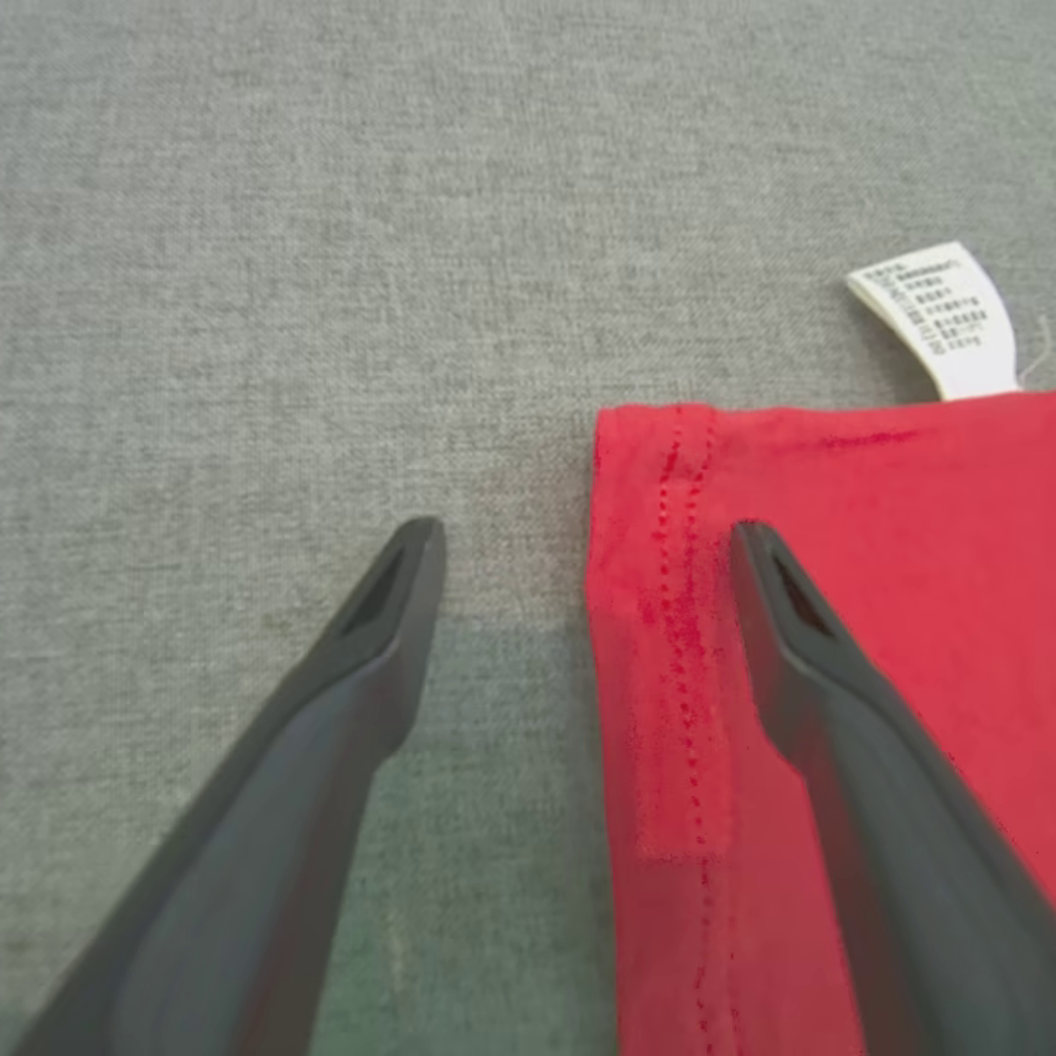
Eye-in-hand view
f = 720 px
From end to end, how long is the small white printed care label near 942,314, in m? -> 0.032 m
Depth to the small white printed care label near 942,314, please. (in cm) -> 12.7 cm
